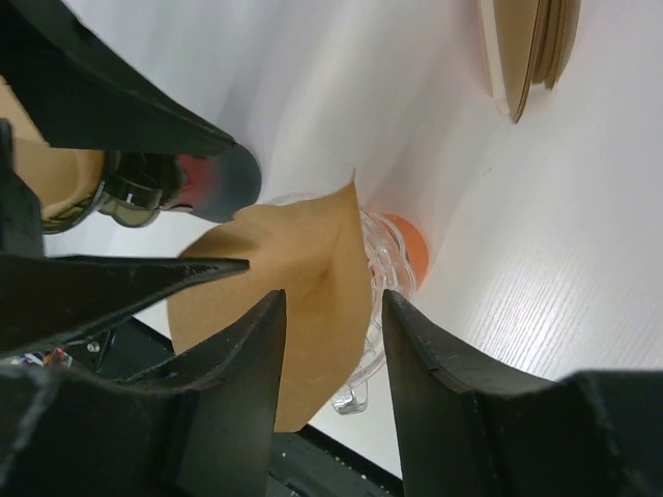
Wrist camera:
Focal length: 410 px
Which side would I find the brown paper coffee filter at pixel <303, 247> on relative to my fingers, left or right? -> To center on the brown paper coffee filter at pixel <303, 247>, the arm must translate left.
tcp to the brown paper coffee filter at pixel <303, 247> along the approach axis, how far
I need it in millimetres. -> Ignoring sideways offset, the brown paper coffee filter at pixel <303, 247> is ahead of the fingertips along the gripper's pointing direction by 35 mm.
